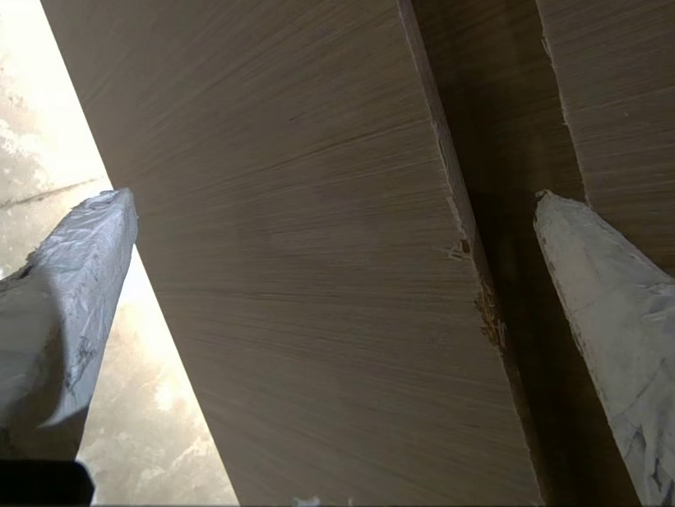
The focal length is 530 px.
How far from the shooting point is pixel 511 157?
0.141 meters

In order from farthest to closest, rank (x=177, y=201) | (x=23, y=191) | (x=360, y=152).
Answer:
(x=23, y=191), (x=177, y=201), (x=360, y=152)

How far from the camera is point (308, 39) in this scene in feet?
0.493

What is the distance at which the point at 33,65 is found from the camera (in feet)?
1.612

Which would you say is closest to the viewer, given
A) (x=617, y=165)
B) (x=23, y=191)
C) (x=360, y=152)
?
(x=617, y=165)

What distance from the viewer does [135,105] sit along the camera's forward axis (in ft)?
0.838

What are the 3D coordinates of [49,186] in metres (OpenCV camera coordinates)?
(-0.280, -0.065, 0.497)

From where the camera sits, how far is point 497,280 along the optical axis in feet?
0.493

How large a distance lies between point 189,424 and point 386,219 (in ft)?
1.622

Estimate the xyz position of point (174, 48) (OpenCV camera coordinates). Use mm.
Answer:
(-65, -82, 207)

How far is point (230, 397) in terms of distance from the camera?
0.304 metres

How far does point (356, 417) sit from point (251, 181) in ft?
0.317

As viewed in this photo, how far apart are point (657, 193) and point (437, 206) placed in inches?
1.89

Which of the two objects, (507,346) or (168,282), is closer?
(507,346)

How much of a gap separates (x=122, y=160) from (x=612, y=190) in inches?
10.05

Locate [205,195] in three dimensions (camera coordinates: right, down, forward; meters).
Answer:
(-0.058, -0.025, 0.230)

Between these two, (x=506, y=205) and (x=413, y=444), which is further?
(x=413, y=444)

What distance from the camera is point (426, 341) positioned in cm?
15.9

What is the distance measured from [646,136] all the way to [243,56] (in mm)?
119

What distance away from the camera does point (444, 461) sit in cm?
17.3

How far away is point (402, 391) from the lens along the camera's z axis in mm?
175

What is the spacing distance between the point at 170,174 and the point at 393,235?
0.453ft

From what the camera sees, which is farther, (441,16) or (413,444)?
(413,444)
